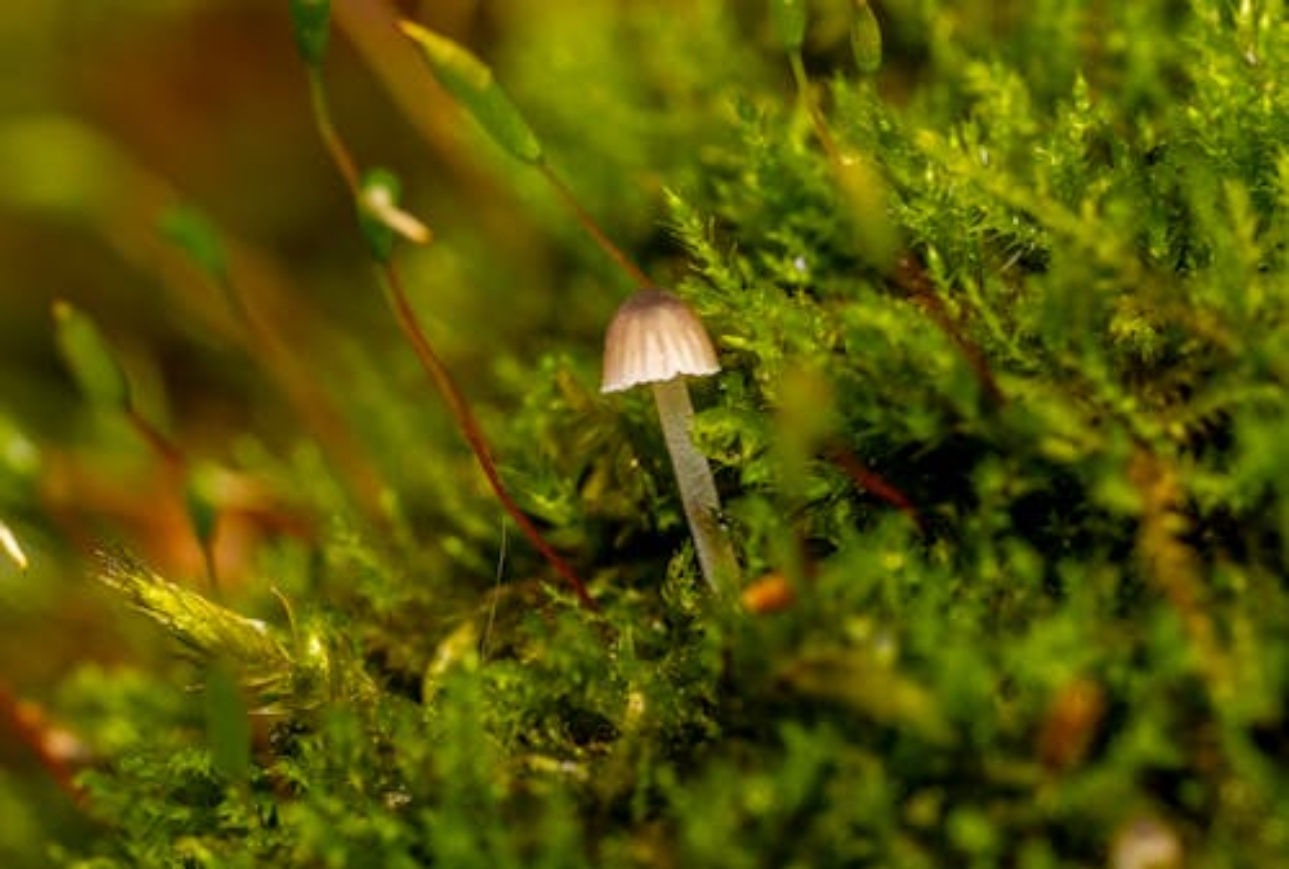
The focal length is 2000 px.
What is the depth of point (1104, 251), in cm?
5.2
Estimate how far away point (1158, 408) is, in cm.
5.2
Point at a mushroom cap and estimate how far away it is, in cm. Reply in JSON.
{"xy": [656, 341], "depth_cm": 5.3}
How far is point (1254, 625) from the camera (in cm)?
4.7
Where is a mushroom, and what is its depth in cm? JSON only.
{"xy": [666, 367], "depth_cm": 5.3}
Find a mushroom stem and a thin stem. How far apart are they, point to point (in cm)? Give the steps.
Mushroom stem: pixel (694, 486), depth ≈ 5.5 cm
Thin stem: pixel (434, 359), depth ≈ 5.7 cm
Gap in the image plane ≈ 0.8 cm
Depth gap = 5.7 - 5.5 = 0.2 cm
Straight-line distance = √(gap in the image plane² + depth gap²) = √(0.8² + 0.2²) = 0.8 cm
